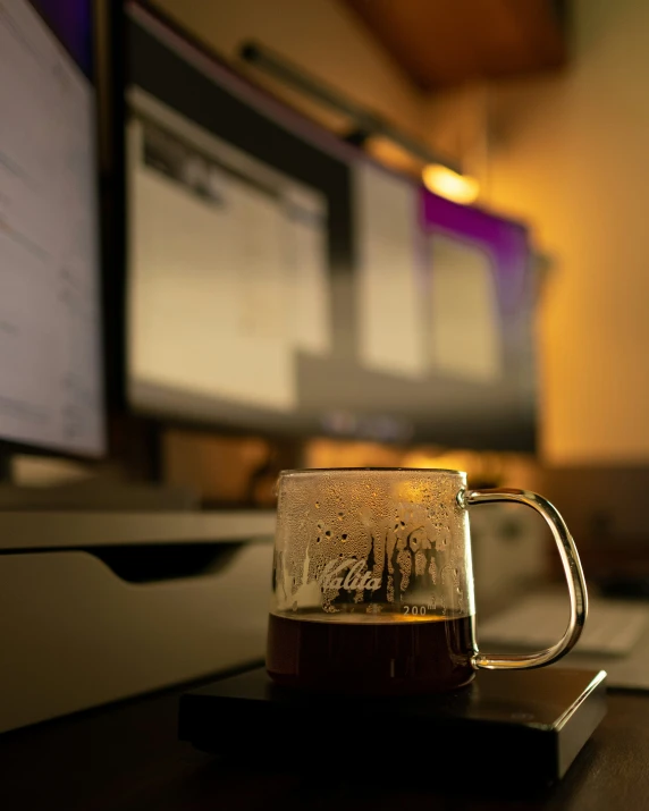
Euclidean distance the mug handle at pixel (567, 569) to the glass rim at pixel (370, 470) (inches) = 3.5
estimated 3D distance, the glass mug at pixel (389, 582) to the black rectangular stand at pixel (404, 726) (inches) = 2.2
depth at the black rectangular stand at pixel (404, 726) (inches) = 20.3
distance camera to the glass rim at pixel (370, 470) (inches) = 21.7
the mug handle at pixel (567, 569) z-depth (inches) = 21.4
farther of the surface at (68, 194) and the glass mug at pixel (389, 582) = surface at (68, 194)
